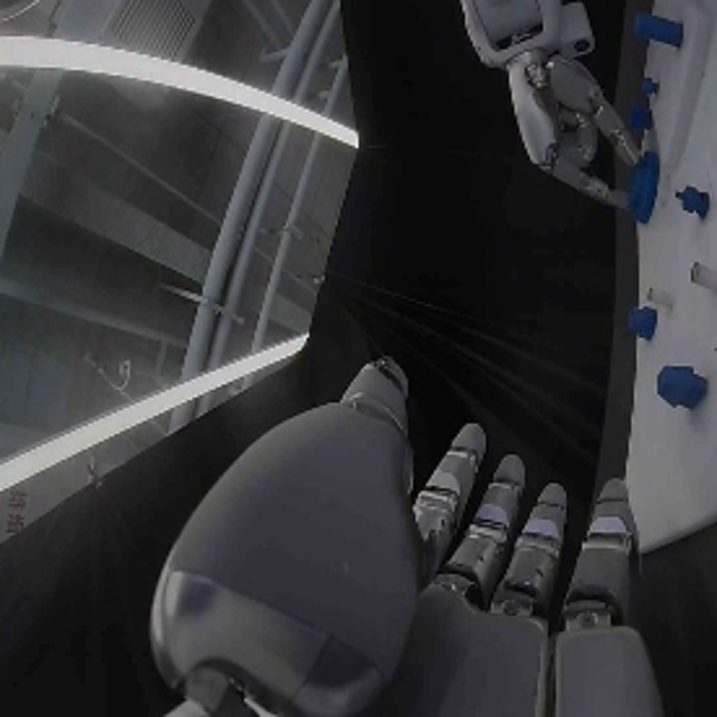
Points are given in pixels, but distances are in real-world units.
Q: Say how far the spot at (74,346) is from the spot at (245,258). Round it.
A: They're about 119 cm apart.
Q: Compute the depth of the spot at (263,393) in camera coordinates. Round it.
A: The depth is 120 cm.
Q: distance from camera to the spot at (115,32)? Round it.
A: I'd say 164 cm.
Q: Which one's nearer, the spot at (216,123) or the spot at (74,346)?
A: It's the spot at (74,346).
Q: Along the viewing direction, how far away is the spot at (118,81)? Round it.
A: Maybe 167 cm.
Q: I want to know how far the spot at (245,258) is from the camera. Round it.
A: Estimated at 220 cm.
